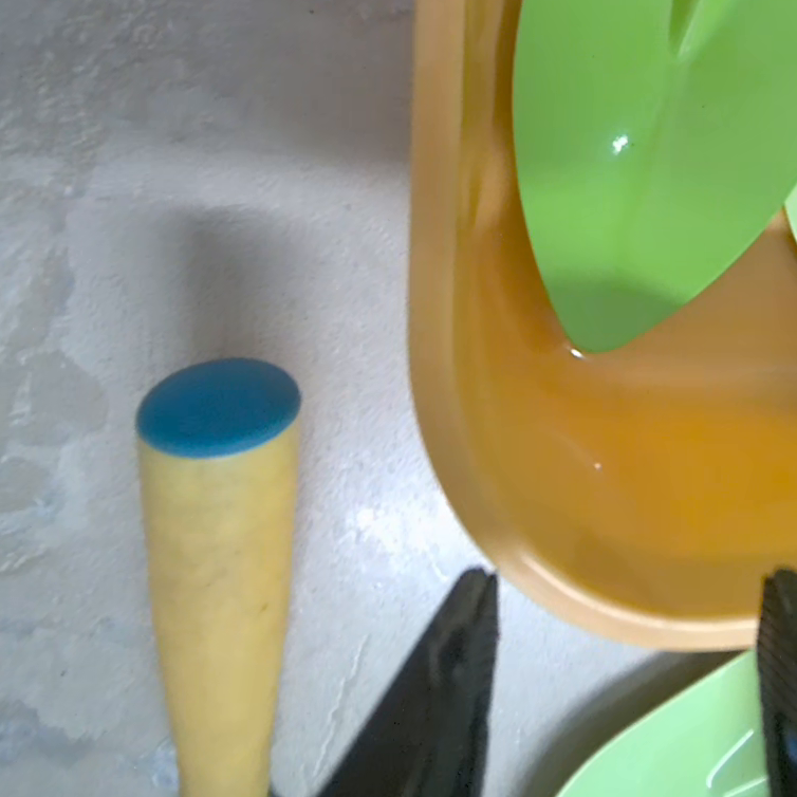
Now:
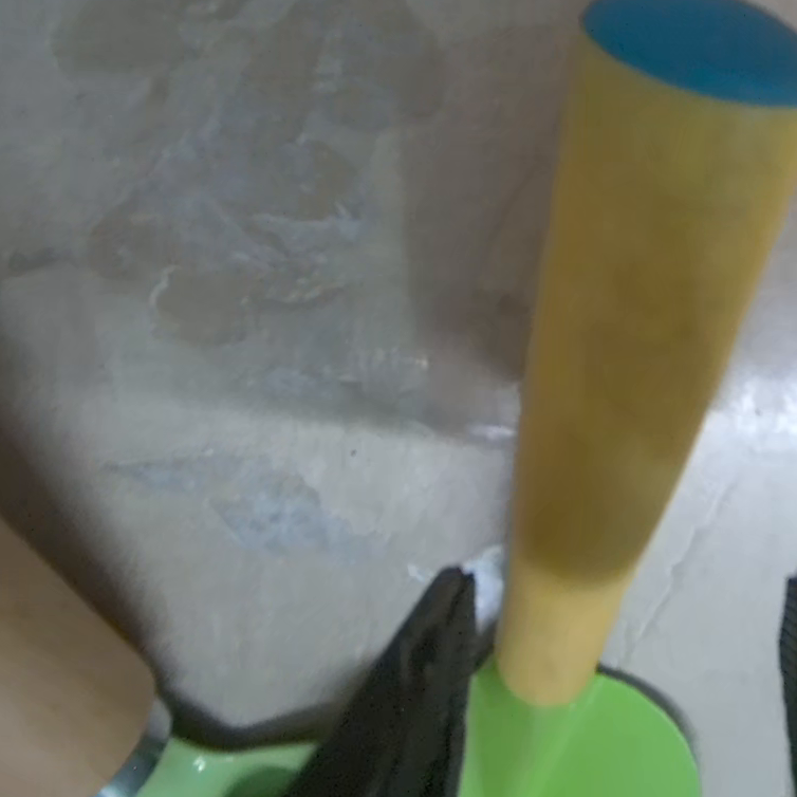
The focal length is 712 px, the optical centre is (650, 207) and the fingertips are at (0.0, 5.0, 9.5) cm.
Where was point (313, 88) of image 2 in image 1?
[10, 424]
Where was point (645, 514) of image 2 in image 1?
[249, 683]
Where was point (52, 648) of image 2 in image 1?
out of view
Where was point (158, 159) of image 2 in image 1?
out of view
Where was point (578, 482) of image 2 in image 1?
[185, 676]
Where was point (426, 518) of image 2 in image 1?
[128, 713]
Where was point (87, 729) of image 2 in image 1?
out of view
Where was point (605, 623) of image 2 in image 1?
[255, 774]
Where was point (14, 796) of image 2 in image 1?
out of view
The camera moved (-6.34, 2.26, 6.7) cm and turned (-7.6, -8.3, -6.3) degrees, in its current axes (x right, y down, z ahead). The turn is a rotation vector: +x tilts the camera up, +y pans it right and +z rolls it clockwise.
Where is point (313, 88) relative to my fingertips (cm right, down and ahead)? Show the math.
In image 1: (10, 424)
Lens distortion: small, but non-square pixels can throw off triangulation
Depth ~ 9.5 cm
Right of the camera = (x - centre x) * depth / focal length = (313 - 650) * 9.5 / 712 = -4.5 cm
Down from the camera = (y - centre y) * depth / focal length = (88 - 207) * 9.5 / 712 = -1.6 cm
From the fingertips = (right, down, depth) - fingertips = (-4.5, -1.6, 9.5) - (0.0, 5.0, 9.5) = (-4.5, -6.6, 0.0) cm
Would the fingertips close on that exact spot? no
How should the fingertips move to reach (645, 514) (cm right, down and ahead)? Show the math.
In image 1: (249, 683)
Lens distortion: small
Without the rotation = (249, 683) rotated by (7.6, 8.3, 6.3) degrees = (360, 497)
Parallax in x = 360 - 645 = -285 px
Pixels from centre = 360 - 650 = -290 px
Depth = (focal length * move right - pixels from centre * move ahead) / parallax = (712 * (-6.34) - (-290) * 6.7) / (-285) = (-4514.08 - (-1943)) / (-285) = -2571.08 / (-285) = 9.0 cm
Right of the camera ~ -0.1 cm
Down from the camera ~ 3.6 cm
From the fingertips = (right, down, depth) - fingertips = (-0.1, 3.6, 9.0) - (0.0, 5.0, 9.5) = (-0.1, -1.4, -0.5) cm
Would the fingertips close on that exact spot? maybe
